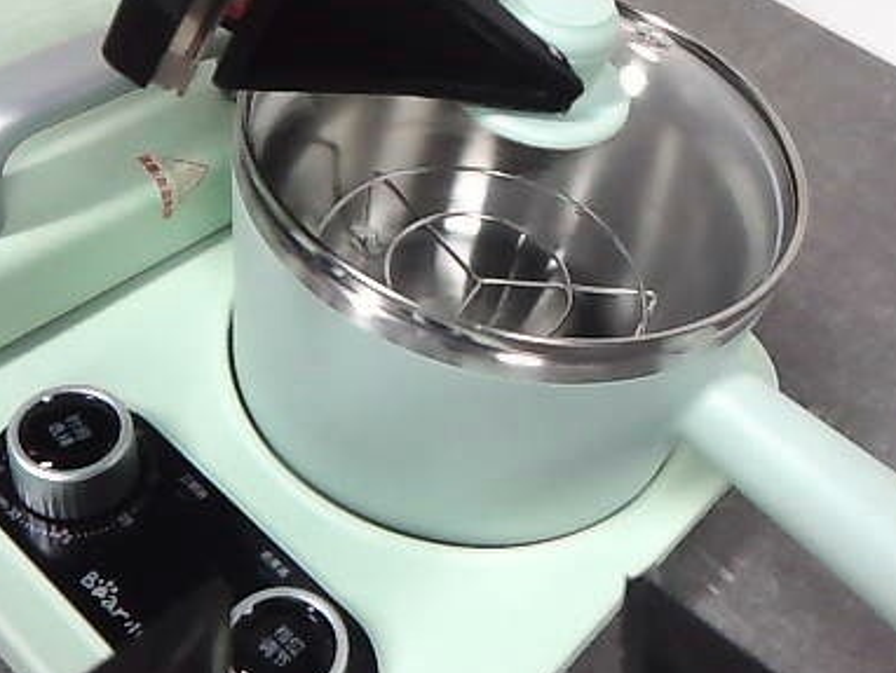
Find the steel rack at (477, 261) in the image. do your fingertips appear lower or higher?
Lower.

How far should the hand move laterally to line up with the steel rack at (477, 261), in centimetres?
Right 1.7 cm.

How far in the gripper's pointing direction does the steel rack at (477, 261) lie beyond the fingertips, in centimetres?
23.4 cm.

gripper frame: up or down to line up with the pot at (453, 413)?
Down.

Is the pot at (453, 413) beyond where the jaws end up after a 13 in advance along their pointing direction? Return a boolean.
False

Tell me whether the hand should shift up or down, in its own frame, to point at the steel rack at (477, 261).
Down.

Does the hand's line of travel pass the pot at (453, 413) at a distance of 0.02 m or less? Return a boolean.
False

